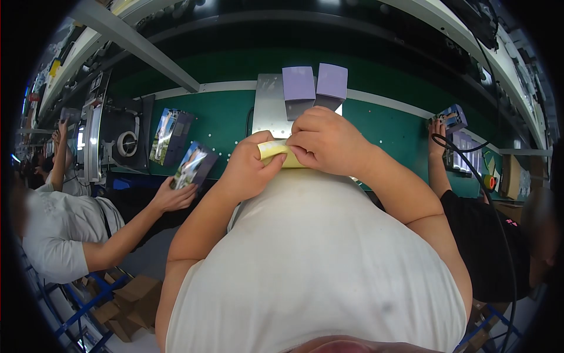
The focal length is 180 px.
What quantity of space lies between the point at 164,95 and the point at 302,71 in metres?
0.629

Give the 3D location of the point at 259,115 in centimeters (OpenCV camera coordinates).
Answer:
(-8.9, -20.9, 52.1)

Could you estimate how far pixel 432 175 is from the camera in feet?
1.566

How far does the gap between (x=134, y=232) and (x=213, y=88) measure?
58.1cm

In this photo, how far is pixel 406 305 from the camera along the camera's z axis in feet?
0.428

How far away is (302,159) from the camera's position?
0.881ft

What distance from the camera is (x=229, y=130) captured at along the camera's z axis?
24.00 inches

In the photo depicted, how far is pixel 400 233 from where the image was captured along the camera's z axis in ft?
0.698

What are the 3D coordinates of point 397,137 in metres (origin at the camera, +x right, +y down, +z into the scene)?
(0.421, -0.178, 0.595)

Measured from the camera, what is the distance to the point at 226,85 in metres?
0.595

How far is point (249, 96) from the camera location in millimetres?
610

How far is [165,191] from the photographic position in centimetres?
45.9

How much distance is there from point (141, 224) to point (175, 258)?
9.26 inches

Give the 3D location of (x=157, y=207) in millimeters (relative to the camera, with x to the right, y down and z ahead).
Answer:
(-397, 70, 438)

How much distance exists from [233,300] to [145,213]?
44.8cm

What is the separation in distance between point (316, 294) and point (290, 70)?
15.05 inches

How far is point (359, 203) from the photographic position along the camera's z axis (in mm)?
284
